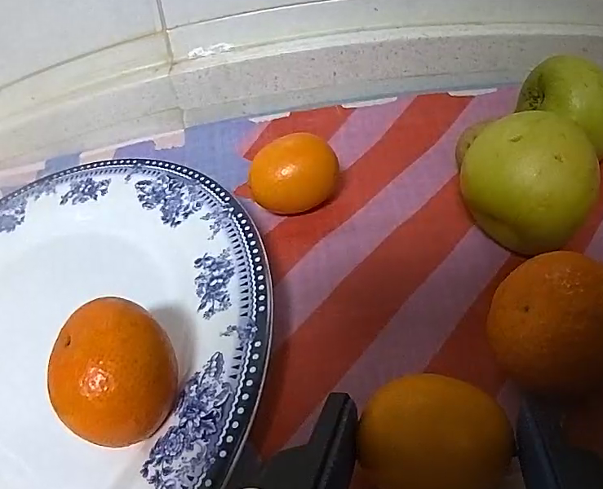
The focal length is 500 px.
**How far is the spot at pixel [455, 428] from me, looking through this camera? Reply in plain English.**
3.9 in or so.

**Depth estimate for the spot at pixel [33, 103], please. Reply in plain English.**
Estimated at 9.6 in.

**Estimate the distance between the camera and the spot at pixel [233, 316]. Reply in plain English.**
Approximately 6.1 in.

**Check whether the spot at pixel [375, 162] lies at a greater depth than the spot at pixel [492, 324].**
yes

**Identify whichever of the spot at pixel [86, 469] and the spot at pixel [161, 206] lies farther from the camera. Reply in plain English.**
the spot at pixel [161, 206]

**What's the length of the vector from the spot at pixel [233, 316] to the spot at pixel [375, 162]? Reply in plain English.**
Around 4.0 in.

